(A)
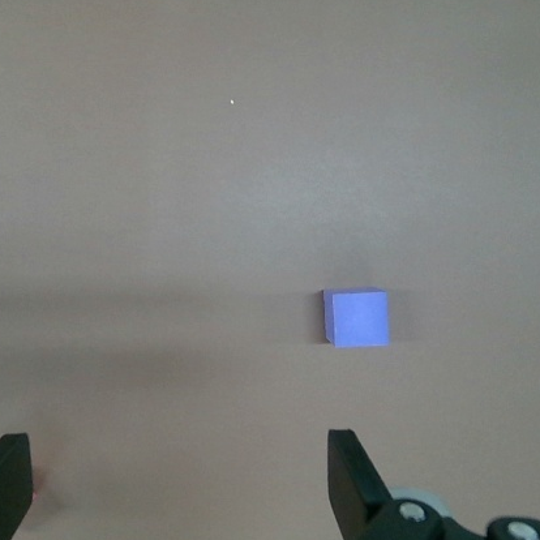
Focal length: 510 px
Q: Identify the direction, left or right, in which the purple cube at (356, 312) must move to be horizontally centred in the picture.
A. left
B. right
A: A. left
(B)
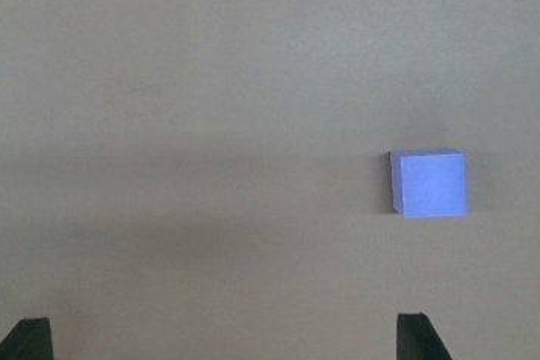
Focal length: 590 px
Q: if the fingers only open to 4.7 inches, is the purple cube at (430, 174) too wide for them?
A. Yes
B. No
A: B. No
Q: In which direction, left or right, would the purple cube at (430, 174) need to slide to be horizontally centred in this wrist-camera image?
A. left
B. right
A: A. left
